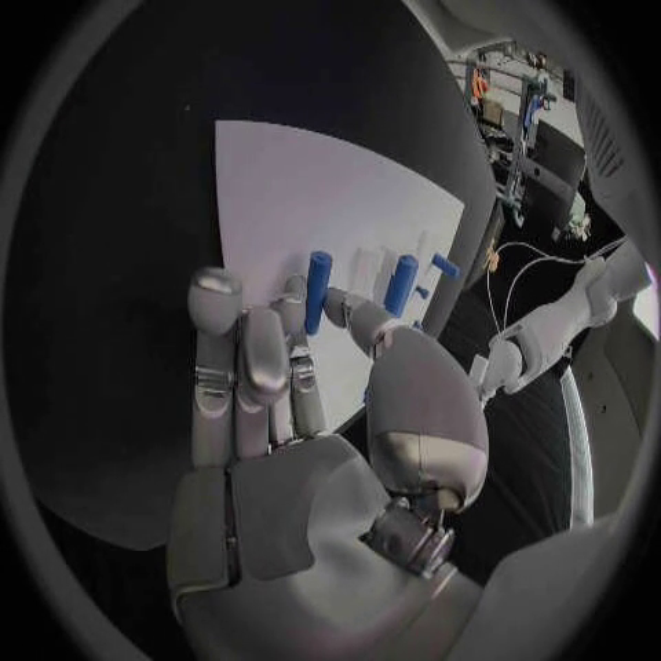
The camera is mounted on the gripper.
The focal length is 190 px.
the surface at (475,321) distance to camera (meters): 1.76
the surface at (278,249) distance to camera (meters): 0.11
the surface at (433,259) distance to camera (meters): 0.25
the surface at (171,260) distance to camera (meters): 0.08
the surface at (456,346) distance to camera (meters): 1.42
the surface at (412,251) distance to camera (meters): 0.21
